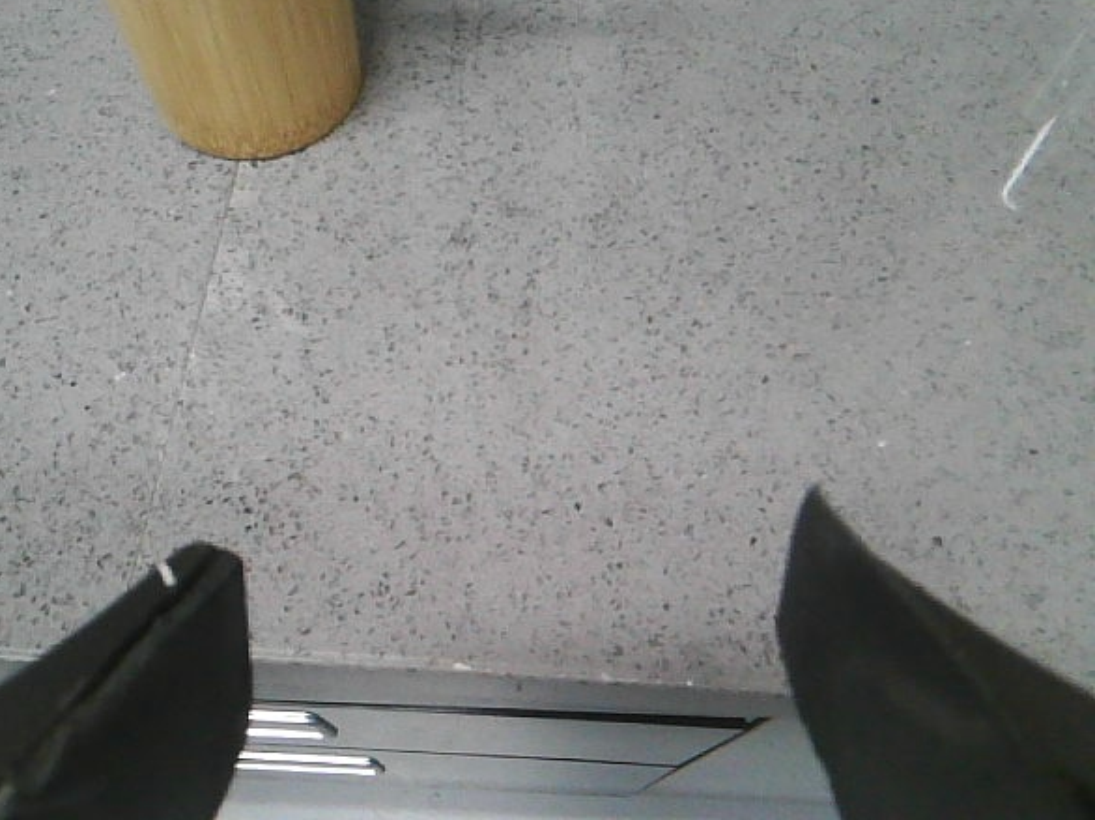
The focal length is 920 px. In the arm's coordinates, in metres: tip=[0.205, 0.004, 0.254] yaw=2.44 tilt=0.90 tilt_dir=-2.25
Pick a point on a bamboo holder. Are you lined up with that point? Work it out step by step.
Bamboo holder: pixel (232, 15)
Going straight down, the gripper lands at: (532, 759)
Error right in the image ≈ -0.083 m
Error up in the image ≈ 0.202 m
Image right, in the arm's axes = (cos(yaw), sin(yaw)) = (cos(2.44), sin(2.44)) = (-0.764, 0.645)
Image up, in the arm's axes = (-sin(yaw), cos(yaw)) = (-0.645, -0.764)
Move = error right × image right + error up × image up = -0.083 × (-0.764, 0.645) + 0.202 × (-0.645, -0.764) = (-0.067, -0.208) m
New position = tip + move = (0.205, 0.004) + (-0.067, -0.208) = (0.138, -0.204) m
Distance to move = √((-0.067)² + (-0.208)²) = 0.219 m
Lined up (within 0.02 m)? 0.219 ≥ 0.02, so no
